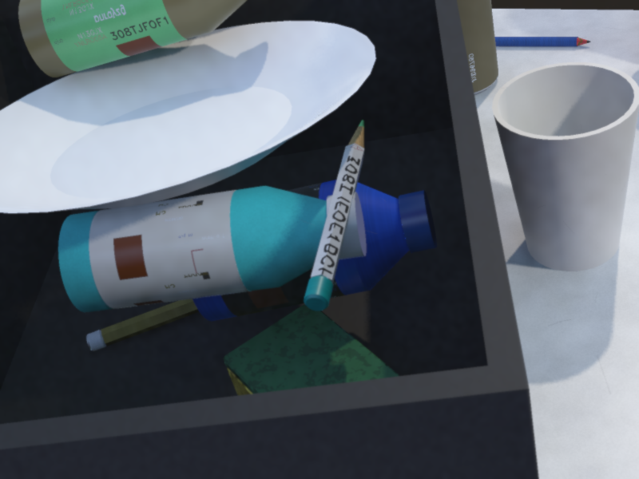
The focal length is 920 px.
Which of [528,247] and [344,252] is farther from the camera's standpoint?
[528,247]

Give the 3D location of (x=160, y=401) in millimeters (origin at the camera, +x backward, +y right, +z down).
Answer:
(-504, -87, 88)

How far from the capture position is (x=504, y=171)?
23.74 inches

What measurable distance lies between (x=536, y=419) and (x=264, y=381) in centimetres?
13.2

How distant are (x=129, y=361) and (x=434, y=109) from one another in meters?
0.270

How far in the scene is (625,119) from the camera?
452 millimetres

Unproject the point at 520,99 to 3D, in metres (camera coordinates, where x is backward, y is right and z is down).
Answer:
(-0.508, 0.110, -0.077)

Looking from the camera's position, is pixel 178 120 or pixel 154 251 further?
pixel 178 120

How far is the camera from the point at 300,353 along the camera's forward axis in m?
0.458

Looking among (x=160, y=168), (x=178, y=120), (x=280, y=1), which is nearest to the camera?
(x=160, y=168)

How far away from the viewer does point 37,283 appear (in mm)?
603

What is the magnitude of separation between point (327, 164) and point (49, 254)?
0.200m

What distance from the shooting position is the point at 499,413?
250mm

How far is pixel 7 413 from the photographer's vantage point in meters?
0.523

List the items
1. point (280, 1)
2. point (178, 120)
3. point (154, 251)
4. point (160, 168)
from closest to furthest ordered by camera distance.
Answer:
point (154, 251)
point (160, 168)
point (178, 120)
point (280, 1)

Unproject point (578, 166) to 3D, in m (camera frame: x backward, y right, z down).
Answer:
(-0.462, 0.130, -0.037)

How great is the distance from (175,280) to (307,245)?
0.063m

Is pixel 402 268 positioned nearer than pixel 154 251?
No

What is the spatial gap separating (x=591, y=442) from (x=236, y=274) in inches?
7.17

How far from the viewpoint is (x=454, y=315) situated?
507mm

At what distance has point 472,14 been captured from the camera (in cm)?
63.9

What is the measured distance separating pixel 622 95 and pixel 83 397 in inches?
13.28

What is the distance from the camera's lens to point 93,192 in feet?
1.481
